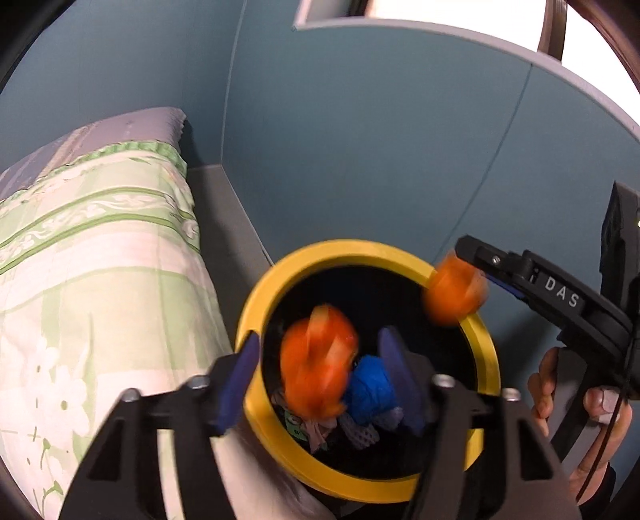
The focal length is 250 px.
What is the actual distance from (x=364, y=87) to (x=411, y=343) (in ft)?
1.49

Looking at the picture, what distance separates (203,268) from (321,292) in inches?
7.04

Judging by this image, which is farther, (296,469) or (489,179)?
(489,179)

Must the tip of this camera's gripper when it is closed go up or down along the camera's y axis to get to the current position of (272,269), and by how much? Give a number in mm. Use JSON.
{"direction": "up", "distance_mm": 37}

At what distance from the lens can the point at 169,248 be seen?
0.27 metres

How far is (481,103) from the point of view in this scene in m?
0.21

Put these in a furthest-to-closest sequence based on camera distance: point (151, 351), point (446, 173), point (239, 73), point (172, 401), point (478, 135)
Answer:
point (239, 73) > point (446, 173) > point (478, 135) > point (151, 351) > point (172, 401)

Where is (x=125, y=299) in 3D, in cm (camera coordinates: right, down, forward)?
(-19.2, 2.8, 18.6)

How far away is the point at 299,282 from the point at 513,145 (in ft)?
1.01

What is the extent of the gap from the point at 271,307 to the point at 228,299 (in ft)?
2.26

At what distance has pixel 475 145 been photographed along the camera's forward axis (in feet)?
0.80

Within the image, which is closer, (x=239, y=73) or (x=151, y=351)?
(x=151, y=351)

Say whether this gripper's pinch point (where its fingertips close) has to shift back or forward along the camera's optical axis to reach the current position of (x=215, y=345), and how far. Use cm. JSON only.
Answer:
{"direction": "forward", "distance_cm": 10.3}

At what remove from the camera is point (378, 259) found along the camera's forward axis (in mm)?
283

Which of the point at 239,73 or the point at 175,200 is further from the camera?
the point at 239,73

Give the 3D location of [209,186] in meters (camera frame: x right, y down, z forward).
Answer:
(-0.647, -0.498, 1.272)

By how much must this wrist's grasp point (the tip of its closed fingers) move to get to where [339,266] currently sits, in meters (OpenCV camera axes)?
(0.022, -0.041, 0.146)

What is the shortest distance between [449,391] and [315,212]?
1.929ft

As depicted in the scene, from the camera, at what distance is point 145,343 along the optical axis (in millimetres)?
171

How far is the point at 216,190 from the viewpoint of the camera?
1.26 metres

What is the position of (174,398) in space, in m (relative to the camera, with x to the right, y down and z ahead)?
(-0.048, 0.041, 0.062)

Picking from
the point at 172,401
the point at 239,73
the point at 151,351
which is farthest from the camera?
the point at 239,73

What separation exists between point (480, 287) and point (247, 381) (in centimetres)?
17.0

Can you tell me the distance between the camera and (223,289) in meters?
0.86

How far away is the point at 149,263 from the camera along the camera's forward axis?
232 mm

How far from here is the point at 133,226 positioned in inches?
9.93

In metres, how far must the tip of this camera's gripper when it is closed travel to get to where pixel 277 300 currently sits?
0.10
